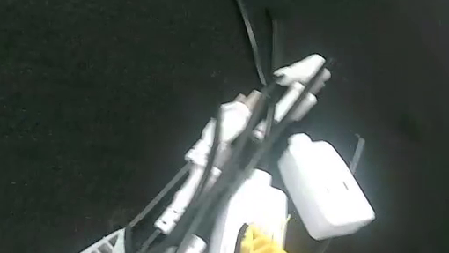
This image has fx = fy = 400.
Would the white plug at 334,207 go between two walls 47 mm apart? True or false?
True
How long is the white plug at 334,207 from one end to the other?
~57 mm
